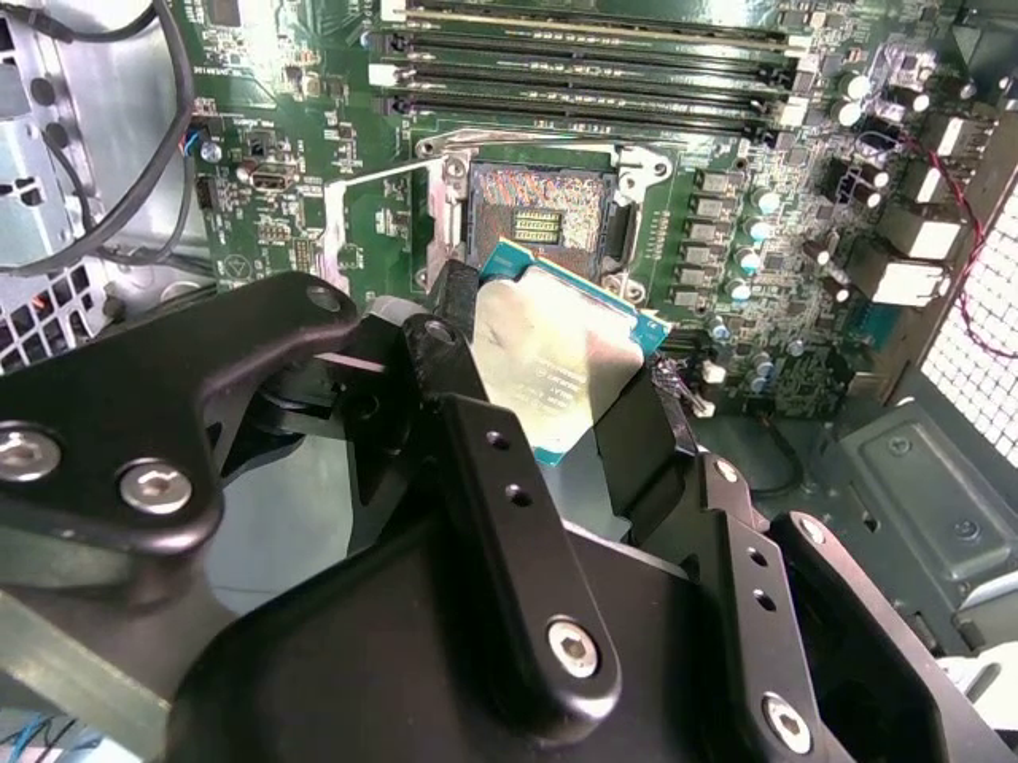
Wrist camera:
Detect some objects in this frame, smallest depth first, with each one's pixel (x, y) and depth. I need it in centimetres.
1. red wire: [972, 261], 23.4 cm
2. green computer motherboard: [719, 167], 25.3 cm
3. black cable: [196, 266], 29.7 cm
4. black cable: [783, 445], 30.0 cm

